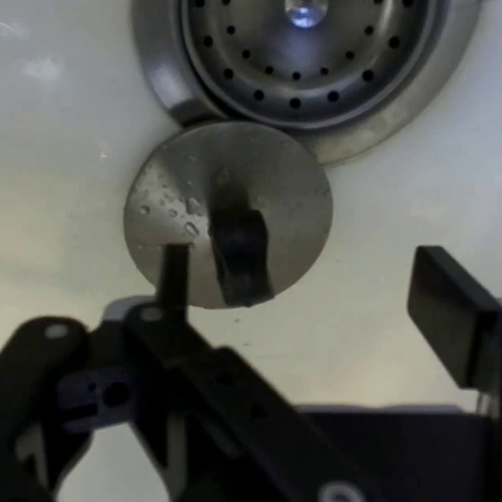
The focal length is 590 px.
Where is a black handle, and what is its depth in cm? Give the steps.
Position in the image: (239, 258)
Opposite edges: (235, 208), (248, 306)
Apparent span = sqrt((248 - 235)**2 + (306 - 208)**2) = 99 px
True span ~ 3.2 cm
Depth = focal length * true span / apparent span = 590 * 3.2 / 99 = 19.1 cm
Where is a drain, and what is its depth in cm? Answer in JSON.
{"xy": [303, 55], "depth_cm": 19.3}
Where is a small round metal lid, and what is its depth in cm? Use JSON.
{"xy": [164, 203], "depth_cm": 20.2}
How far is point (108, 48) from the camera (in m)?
0.184
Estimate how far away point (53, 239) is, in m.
0.220
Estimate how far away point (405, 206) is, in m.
0.224
